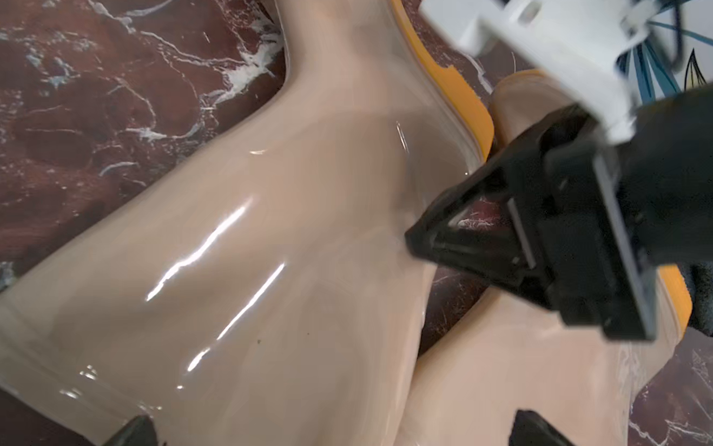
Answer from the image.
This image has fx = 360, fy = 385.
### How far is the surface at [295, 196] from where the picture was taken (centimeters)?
19.5 cm.

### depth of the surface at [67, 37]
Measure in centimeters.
19.3 cm.

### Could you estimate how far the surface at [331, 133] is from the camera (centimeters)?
20.8 cm.

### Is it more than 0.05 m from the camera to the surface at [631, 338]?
Yes.

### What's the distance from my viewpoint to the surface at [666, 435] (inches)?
12.9 in.

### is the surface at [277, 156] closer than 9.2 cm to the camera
No.

